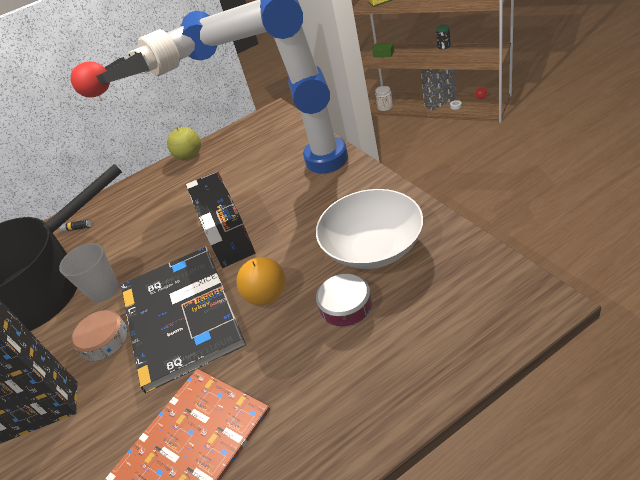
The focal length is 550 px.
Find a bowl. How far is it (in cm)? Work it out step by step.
Location: (369, 228)
Edge pixels: (316, 229), (421, 229)
Apparent size = 421 − 316 = 105 px
Real size ≈ 17.8 cm
Distance from the camera = focal length × real size ÷ apparent size = 550 × 17.8 ÷ 105 = 93.2 cm
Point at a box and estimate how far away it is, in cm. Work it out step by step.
Location: (220, 219)
Edge pixels: (203, 226), (237, 211)
Apparent size = √((237 − 203)² + (226 − 211)²) = 37 px
Real size ≈ 6.3 cm
Distance from the camera = focal length × real size ÷ apparent size = 550 × 6.3 ÷ 37 = 93.6 cm
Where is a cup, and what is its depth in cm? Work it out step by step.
Location: (93, 279)
Edge pixels: (75, 248), (102, 301)
Apparent size = √((102 − 75)² + (301 − 248)²) = 59 px
Real size ≈ 10.7 cm
Distance from the camera = focal length × real size ÷ apparent size = 550 × 10.7 ÷ 59 = 99.7 cm
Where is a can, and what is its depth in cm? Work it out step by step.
Location: (344, 300)
Edge pixels: (318, 306), (370, 293)
Apparent size = √((370 − 318)² + (306 − 293)²) = 54 px
Real size ≈ 8.1 cm
Distance from the camera = focal length × real size ÷ apparent size = 550 × 8.1 ÷ 54 = 82.5 cm
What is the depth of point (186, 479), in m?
0.715
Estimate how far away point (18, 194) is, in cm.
143.3
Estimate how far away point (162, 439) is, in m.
0.765
